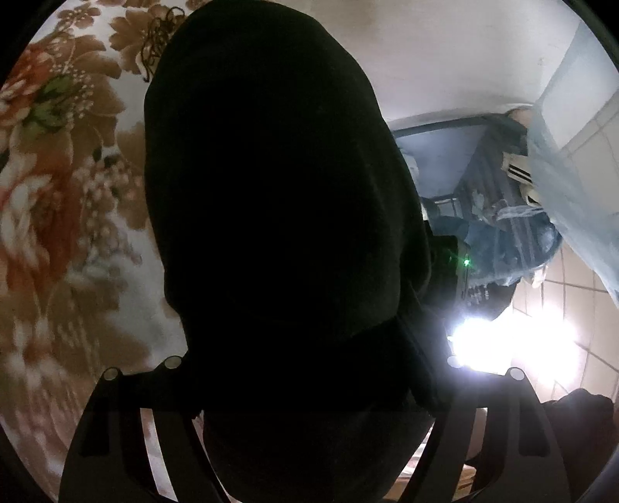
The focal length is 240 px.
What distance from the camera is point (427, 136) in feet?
3.760

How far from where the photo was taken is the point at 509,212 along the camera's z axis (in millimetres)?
701

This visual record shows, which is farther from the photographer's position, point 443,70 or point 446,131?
point 446,131

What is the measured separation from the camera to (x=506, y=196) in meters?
1.063

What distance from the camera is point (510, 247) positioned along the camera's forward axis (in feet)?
2.673

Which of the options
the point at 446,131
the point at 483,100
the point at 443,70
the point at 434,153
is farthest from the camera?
the point at 434,153

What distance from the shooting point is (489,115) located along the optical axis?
0.929 m

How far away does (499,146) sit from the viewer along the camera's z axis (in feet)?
3.254

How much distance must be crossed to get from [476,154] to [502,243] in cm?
87.3

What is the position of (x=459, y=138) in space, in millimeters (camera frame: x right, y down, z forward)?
(916, -736, 1169)

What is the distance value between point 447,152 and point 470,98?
55.6 centimetres

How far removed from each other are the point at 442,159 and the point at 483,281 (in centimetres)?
98.6

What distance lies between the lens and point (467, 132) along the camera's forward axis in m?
1.098

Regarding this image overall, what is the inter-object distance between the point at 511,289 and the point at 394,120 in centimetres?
108.3

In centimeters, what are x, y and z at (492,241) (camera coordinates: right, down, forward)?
(81.5, -6.3, 86.7)

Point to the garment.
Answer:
[279, 201]

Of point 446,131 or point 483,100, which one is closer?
point 483,100

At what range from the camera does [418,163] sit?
150.3 cm
